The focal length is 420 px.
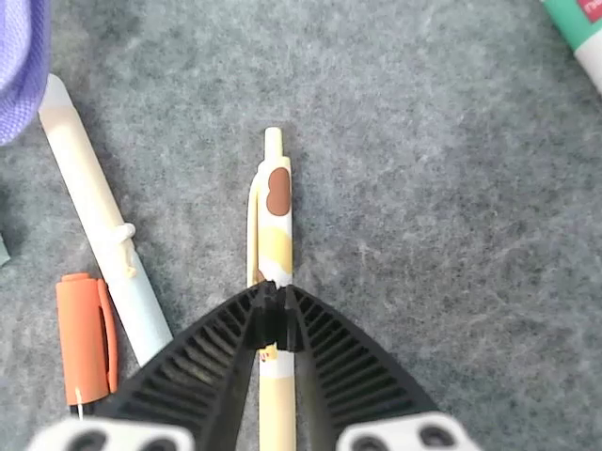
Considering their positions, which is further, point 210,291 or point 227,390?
point 210,291

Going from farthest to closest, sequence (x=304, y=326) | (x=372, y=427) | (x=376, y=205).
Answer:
(x=376, y=205), (x=304, y=326), (x=372, y=427)

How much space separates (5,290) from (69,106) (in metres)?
0.069

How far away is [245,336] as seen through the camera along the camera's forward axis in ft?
0.335

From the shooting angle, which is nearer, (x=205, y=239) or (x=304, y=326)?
(x=304, y=326)

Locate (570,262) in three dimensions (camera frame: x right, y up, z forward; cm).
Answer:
(8.0, -1.1, 13.1)

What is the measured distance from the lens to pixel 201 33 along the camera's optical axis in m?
0.155

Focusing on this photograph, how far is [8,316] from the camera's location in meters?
0.149

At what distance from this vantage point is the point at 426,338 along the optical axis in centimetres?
13.2

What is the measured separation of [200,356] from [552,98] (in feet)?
0.432

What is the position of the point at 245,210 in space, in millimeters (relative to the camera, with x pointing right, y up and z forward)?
(-22, 5, 144)

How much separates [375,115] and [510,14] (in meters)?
0.056

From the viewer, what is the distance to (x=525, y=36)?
14.1cm

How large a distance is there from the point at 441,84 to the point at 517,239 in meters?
0.057

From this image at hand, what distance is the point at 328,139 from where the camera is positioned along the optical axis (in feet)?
0.473

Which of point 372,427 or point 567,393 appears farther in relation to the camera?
point 567,393

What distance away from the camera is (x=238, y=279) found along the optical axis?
14.1 cm

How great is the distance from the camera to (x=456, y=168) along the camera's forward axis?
0.453 ft

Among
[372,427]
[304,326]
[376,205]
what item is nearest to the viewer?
[372,427]

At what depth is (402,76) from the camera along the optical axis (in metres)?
0.144

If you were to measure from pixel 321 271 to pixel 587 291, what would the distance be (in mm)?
81

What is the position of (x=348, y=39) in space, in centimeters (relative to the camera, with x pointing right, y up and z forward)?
(1.3, 6.5, 14.8)

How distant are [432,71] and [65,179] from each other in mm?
131
